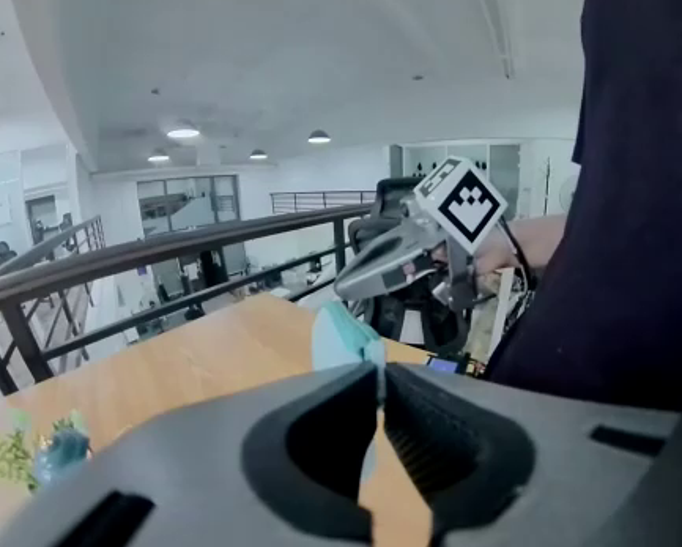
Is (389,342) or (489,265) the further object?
(389,342)

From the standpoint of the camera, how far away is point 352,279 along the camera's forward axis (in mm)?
244

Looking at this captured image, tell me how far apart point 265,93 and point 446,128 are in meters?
3.902

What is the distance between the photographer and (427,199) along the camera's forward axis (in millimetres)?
205

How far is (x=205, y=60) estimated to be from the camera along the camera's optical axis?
2593 mm

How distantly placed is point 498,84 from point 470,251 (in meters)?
5.695

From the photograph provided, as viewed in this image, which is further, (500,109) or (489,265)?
(500,109)

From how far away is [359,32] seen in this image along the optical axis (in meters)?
2.314

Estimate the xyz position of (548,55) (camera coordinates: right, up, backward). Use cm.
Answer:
(325.5, 350.3, -195.0)

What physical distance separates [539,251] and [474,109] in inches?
219.34

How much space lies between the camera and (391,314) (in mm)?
1017

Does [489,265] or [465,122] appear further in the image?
[465,122]

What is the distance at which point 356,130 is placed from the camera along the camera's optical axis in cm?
521.4

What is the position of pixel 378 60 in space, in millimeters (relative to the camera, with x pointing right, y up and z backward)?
(503, 3521, -2987)

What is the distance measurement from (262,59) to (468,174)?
440.8 centimetres

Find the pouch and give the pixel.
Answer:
[345, 334]

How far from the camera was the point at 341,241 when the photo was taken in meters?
1.366

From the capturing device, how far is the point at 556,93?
8.922 ft
